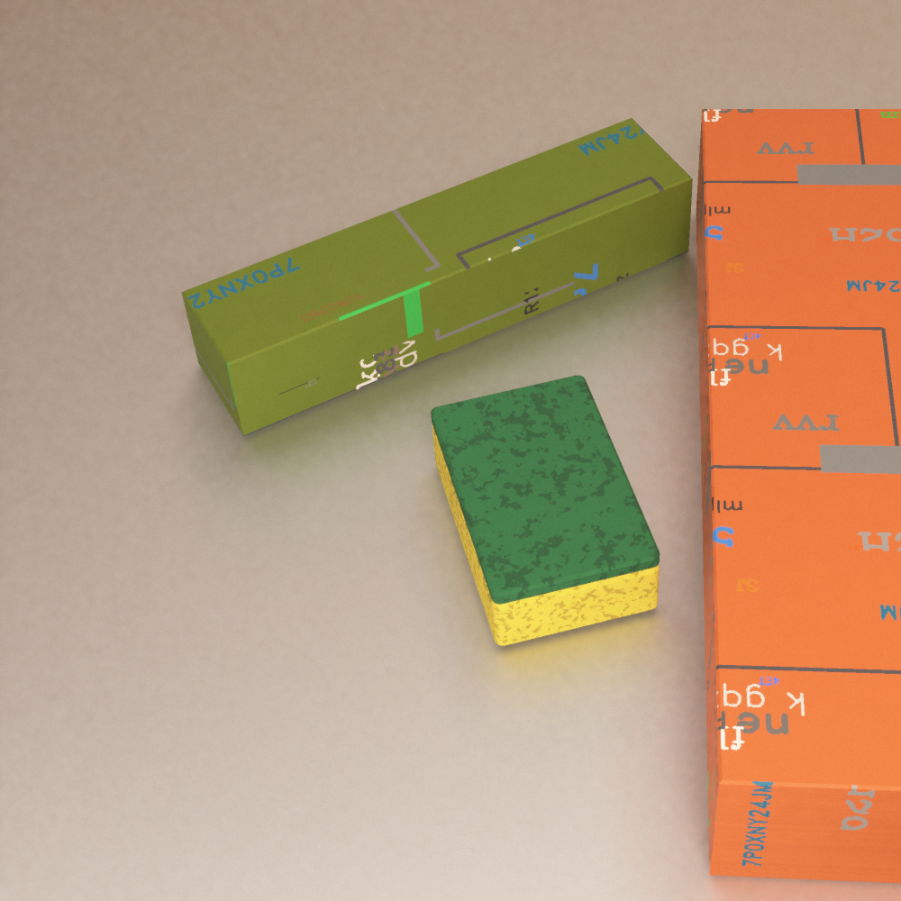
### How far is the sponge @ (x=544, y=510) from me, looking through this camera, in mm? Number only.
584

### How far is the box @ (x=438, y=274) from me, looking through this camera, in mm? Number only.
650

### How far is pixel (x=726, y=488) from me, looking through this camera, in mm? Number only.
554

### How far is pixel (x=696, y=194) from me, looking through this camera, in mm? Number only.
732

### How far is pixel (x=531, y=95) from me, looking through this camera, in mm? Number only.
783

